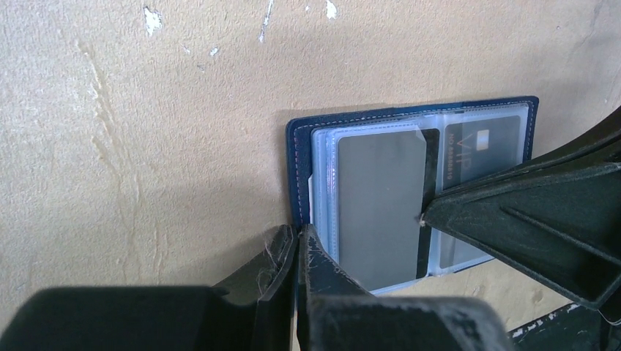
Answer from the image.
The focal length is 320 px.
[request] To set a cup at the far left of the pair in the image, next to which object should it go, the grey card at pixel (380, 172) or the black card at pixel (482, 142)?
[reply] The grey card.
[request] Would the grey card at pixel (380, 172) have to shift right in the image to move horizontally toward the black card at pixel (482, 142)?
[reply] Yes.
